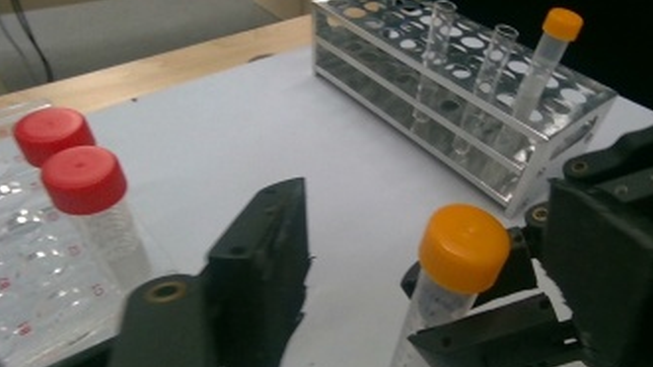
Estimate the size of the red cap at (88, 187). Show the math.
Real size ~ 2.2 cm
Endpoints: (69, 149), (100, 211)
Size in pixels = sqrt((100 - 69)**2 + (211 - 149)**2) = 69 px
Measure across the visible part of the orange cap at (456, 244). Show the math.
Real size ~ 2.0 cm
Endpoints: (427, 230), (502, 268)
Size in pixels = sqrt((502 - 427)**2 + (268 - 230)**2) = 84 px
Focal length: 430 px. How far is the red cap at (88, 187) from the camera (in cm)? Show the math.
Distance from the camera = focal length * real size / size in pixels = 430 * 2.2 / 69 = 13.7 cm
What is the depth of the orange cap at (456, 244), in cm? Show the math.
Distance from the camera = focal length * real size / size in pixels = 430 * 2.0 / 84 = 10.2 cm
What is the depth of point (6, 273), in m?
0.164
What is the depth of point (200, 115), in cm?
35.9
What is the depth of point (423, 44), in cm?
33.7
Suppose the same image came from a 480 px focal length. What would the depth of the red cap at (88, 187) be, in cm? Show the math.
Distance from the camera = focal length * real size / size in pixels = 480 * 2.2 / 69 = 15.3 cm
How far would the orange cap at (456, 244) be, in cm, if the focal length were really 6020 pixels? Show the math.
Distance from the camera = focal length * real size / size in pixels = 6020 * 2.0 / 84 = 143.3 cm
